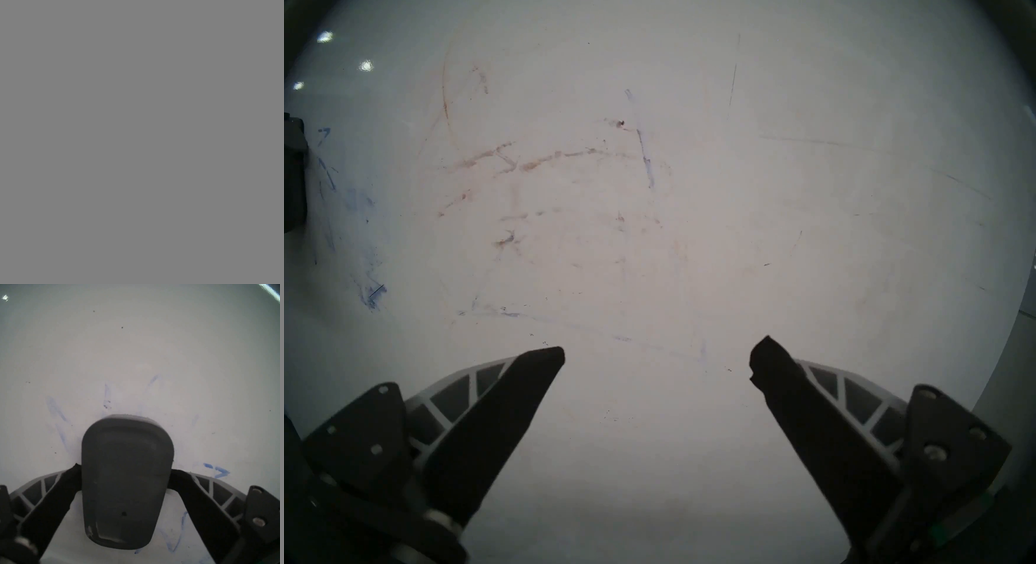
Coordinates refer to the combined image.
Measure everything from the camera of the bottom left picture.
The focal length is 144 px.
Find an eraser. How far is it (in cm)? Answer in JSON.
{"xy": [126, 480], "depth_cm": 9.3}
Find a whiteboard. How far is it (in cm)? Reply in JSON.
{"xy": [125, 355], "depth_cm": 9.0}
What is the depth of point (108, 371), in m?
0.094
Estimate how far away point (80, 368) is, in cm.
9.4
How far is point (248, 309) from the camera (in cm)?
7.2
